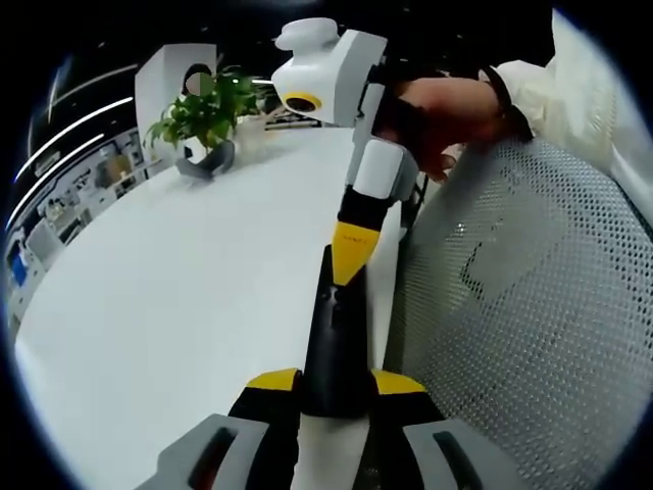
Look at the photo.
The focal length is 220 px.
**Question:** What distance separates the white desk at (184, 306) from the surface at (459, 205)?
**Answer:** Roughly 25.4 centimeters

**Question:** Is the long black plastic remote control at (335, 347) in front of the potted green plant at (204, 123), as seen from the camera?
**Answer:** Yes

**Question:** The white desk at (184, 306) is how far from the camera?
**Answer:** Roughly 15.8 centimeters

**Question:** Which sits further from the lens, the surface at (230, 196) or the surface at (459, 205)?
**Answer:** The surface at (230, 196)

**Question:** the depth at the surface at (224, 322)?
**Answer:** Roughly 15.0 centimeters

